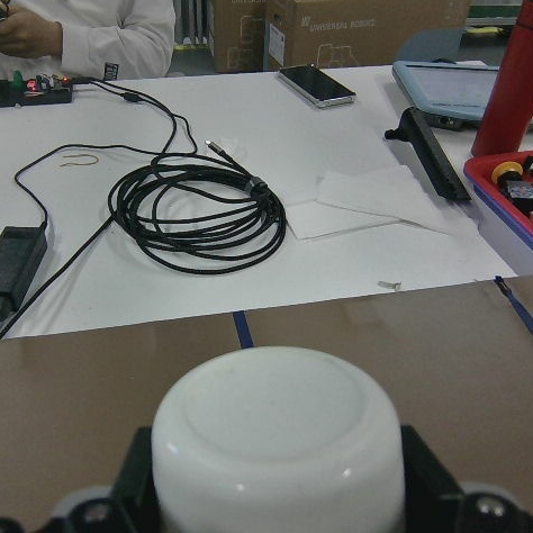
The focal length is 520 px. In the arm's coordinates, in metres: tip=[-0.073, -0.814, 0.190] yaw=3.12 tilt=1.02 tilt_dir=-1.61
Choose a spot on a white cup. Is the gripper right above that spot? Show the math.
White cup: at (276, 440)
Where the gripper would land: (273, 451)
Offset right in the image ~ -0.003 m
Offset up in the image ~ -0.027 m (measured in the arm's xy plane; from this camera angle, the point appears above the landing spot)
Image right, in the arm's axes = (cos(yaw), sin(yaw)) = (cos(3.12), sin(3.12)) = (-1.000, 0.022)
Image up, in the arm's axes = (-sin(yaw), cos(yaw)) = (-0.022, -1.000)
Move = offset right * image right + offset up * image up = -0.003 * (-1.000, 0.022) + (-0.027) * (-0.022, -1.000) = (0.004, 0.027) m
Target = tip + move = (-0.073, -0.814) + (0.004, 0.027) = (-0.069, -0.787) m
Length of the move = sqrt(0.004**2 + 0.027**2) = 0.027 m
Lined up (within 0.02 m)? 0.027 >= 0.02, so no
